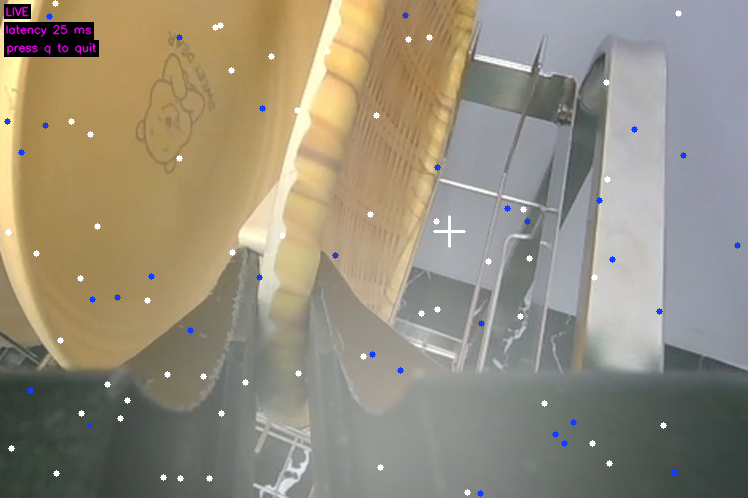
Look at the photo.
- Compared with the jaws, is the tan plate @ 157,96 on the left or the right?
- Left
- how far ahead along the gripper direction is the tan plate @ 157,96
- Around 81 mm
